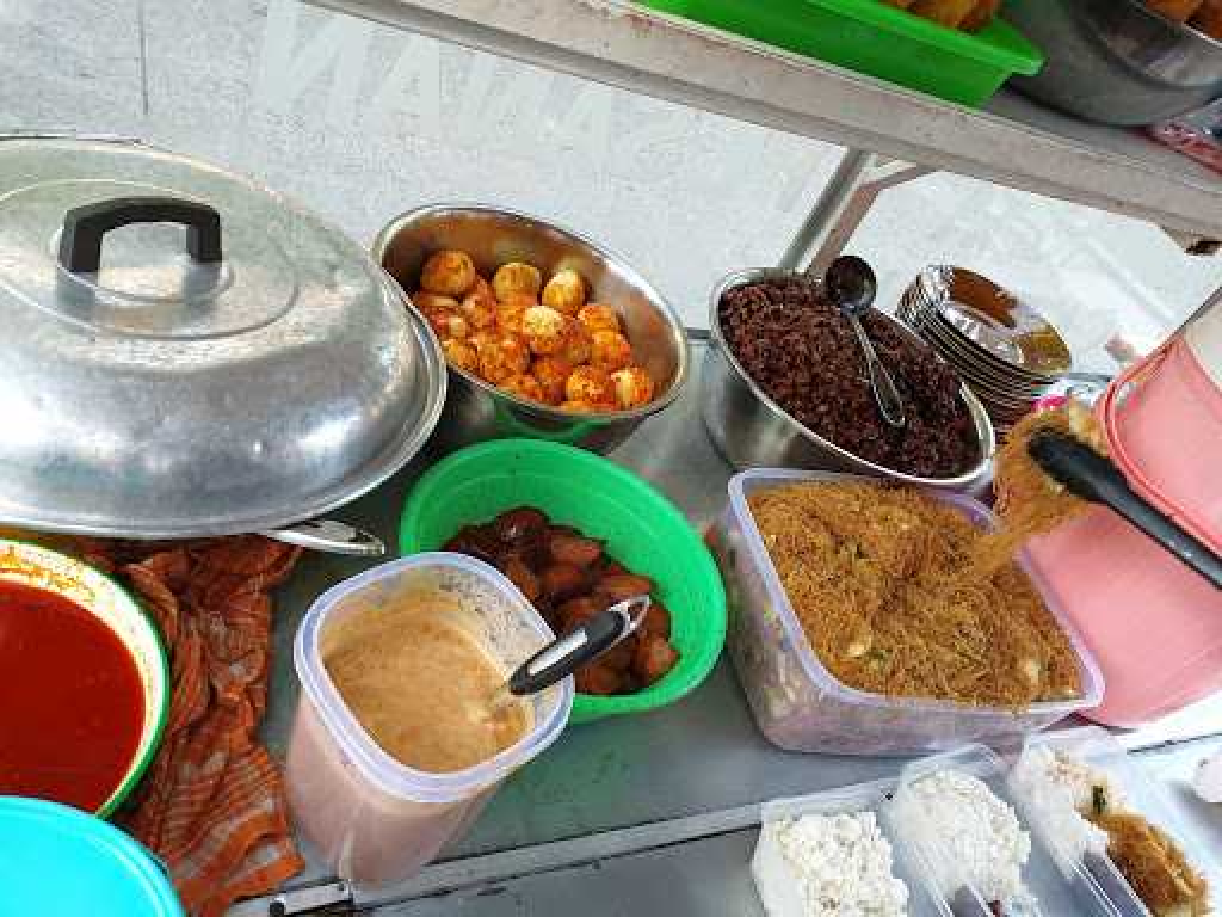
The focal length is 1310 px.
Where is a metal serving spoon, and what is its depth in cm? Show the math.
Location: (853, 306)
Opposite edges: (841, 256), (896, 426)
Span in pixels = √((896 - 841)² + (426 - 256)²) = 179 px
Actual span ≈ 14.7 cm
Depth = focal length · actual span / span in pixels = 1310 · 14.7 / 179 = 107.6 cm
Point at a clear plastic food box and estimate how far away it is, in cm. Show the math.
Location: (812, 688)
Opposite edges: (726, 593), (1017, 736)
Span in pixels = √((1017 - 726)² + (736 - 593)²) = 324 px
Actual span ≈ 21.9 cm
Depth = focal length · actual span / span in pixels = 1310 · 21.9 / 324 = 88.5 cm
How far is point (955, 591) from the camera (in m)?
0.925
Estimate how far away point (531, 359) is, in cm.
94.8
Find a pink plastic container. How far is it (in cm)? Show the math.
Location: (366, 777)
Opposite edges: (337, 875), (478, 562)
Span in pixels = √((478 - 337)² + (875 - 562)²) = 343 px
Actual span ≈ 18.2 cm
Depth = focal length · actual span / span in pixels = 1310 · 18.2 / 343 = 69.5 cm
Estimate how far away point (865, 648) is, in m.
0.857
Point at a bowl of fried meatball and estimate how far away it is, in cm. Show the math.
Location: (535, 325)
Opposite edges: (383, 230), (662, 409)
Span in pixels = √((662 - 383)² + (409 - 230)²) = 331 px
Actual span ≈ 24.6 cm
Depth = focal length · actual span / span in pixels = 1310 · 24.6 / 331 = 97.4 cm
